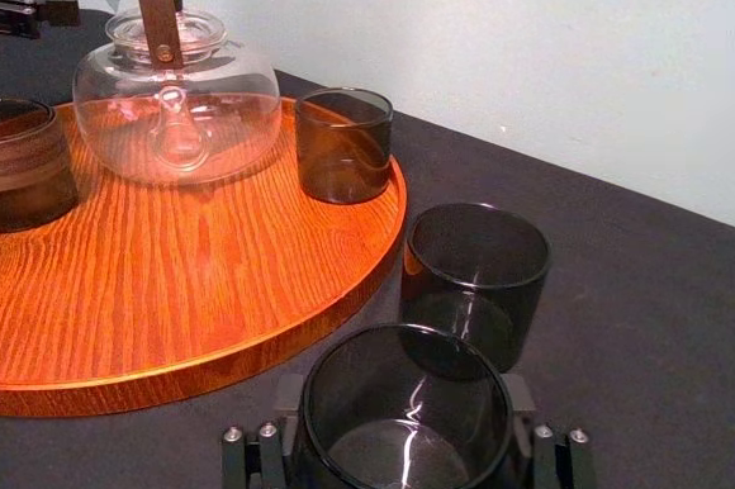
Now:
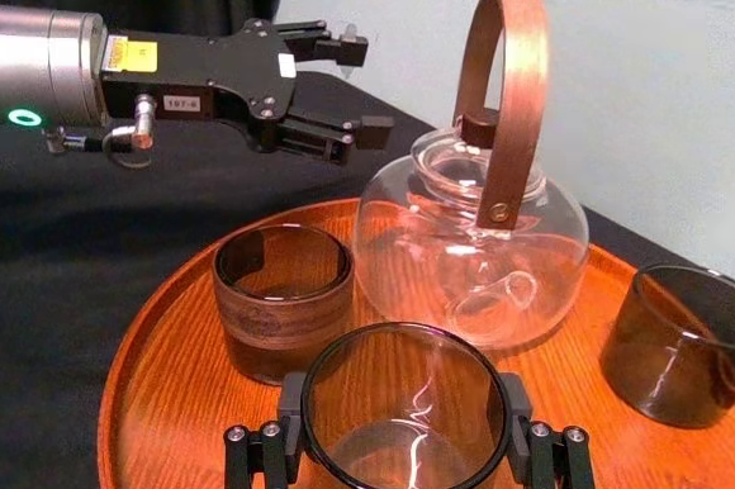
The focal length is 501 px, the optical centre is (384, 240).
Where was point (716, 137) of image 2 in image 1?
[393, 6]
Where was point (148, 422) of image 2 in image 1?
out of view
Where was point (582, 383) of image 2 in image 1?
[281, 192]
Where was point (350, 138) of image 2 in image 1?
[31, 11]
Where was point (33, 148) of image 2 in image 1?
out of view
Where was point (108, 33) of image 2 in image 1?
out of view
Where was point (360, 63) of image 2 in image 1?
out of view
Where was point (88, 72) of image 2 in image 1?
out of view
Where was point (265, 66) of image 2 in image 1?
out of view
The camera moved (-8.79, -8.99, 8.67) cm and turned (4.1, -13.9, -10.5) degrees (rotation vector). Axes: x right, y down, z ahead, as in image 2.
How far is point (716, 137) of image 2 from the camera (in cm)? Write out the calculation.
In image 1: (393, 6)
Lens distortion: small
Without the rotation = (393, 6) rotated by (-4.1, 13.9, 10.5) degrees = (555, 56)
Parallax in x = 555 - 716 = -161 px
Pixels from centre = 555 - 384 = 171 px
Depth = (focal length * move right - pixels from centre * move ahead) / parallax = (501 * (-8.79) - 171 * 8.67) / (-161) = (-4403.79 - 1482.57) / (-161) = -5886.36 / (-161) = 36.6 cm
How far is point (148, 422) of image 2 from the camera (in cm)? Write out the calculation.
In image 1: out of view, so can't triangulate
Depth ~ 23.1 cm
